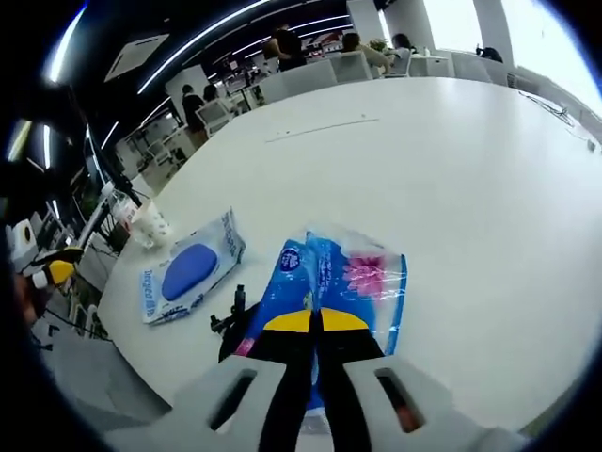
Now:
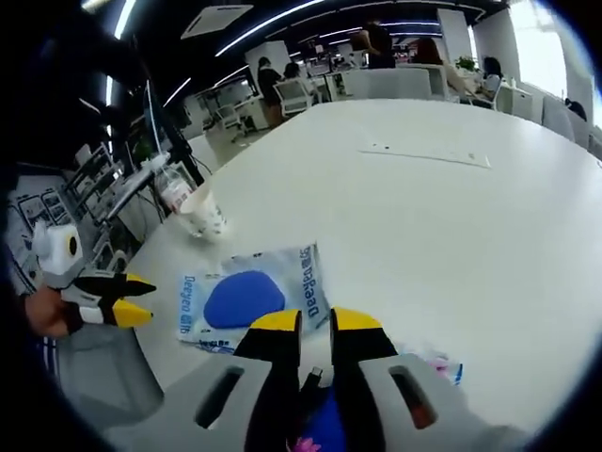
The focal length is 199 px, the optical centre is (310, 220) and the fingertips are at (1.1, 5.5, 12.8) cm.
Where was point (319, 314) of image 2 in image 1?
[237, 248]
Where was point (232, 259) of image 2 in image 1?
[176, 244]
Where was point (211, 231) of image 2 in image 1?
[158, 233]
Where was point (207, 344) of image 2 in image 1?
[167, 314]
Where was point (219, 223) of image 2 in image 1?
[163, 225]
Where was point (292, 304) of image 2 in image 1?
[221, 256]
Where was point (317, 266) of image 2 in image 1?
[232, 221]
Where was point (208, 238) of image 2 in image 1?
[158, 243]
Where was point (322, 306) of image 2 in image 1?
[238, 243]
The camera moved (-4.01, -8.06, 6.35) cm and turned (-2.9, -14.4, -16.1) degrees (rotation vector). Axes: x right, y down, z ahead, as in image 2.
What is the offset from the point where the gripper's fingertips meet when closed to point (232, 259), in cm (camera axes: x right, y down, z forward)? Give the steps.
Same point in image 1: (176, 244)
Lens distortion: too large to triangulate
Depth: about 25.6 cm
Right of the camera: about -10.6 cm
Down from the camera: about 5.4 cm
Offset = (right, down, depth) - fingertips = (-10.6, 5.4, 25.6) - (1.1, 5.5, 12.8) = (-11.7, -0.1, 12.8) cm
Between the fingers? no
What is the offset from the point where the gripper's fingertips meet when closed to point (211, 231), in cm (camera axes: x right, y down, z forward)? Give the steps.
Same point in image 1: (158, 233)
Lens distortion: too large to triangulate
Depth: about 29.9 cm
Right of the camera: about -16.3 cm
Down from the camera: about 1.8 cm
Offset = (right, down, depth) - fingertips = (-16.3, 1.8, 29.9) - (1.1, 5.5, 12.8) = (-17.4, -3.7, 17.1) cm
Between the fingers? no
